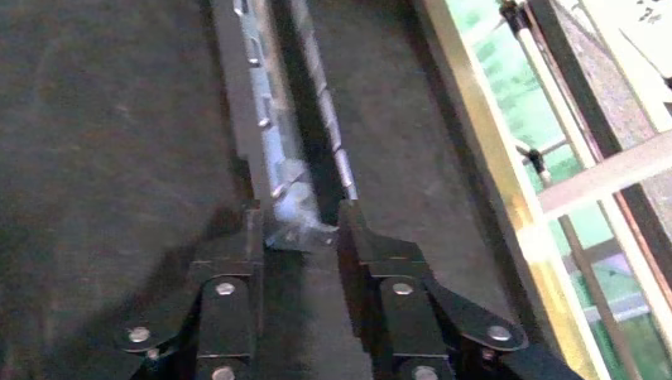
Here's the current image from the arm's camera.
Q1. The spot at x=560, y=323 from the spot at x=596, y=115, distance?
(A) 56.2 in
(B) 33.1 in
A1. B

Q2. Which is at less depth: the spot at x=306, y=144 or the spot at x=647, y=231?
(A) the spot at x=647, y=231
(B) the spot at x=306, y=144
A2. B

Q3. i need the depth for the spot at x=560, y=323
(A) 7.4 in
(B) 12.8 in
(C) 37.7 in
(D) 22.0 in
A3. B

Q4. Need the farther of the spot at x=596, y=115 and the spot at x=283, y=82 from the camera.
(A) the spot at x=283, y=82
(B) the spot at x=596, y=115
A4. B

Q5. I'd like the distance from the camera to the spot at x=18, y=338.
(A) 4.6 in
(B) 2.1 in
A5. A

Q6. Roughly how far is the spot at x=283, y=82 from the spot at x=306, y=144 in the actual scene?
(A) 4.9 in
(B) 2.4 in
(C) 1.2 in
A6. C

Q7. Camera distance of the spot at x=171, y=167?
(A) 30.0 in
(B) 6.7 in
(C) 63.4 in
(D) 14.2 in
A7. B

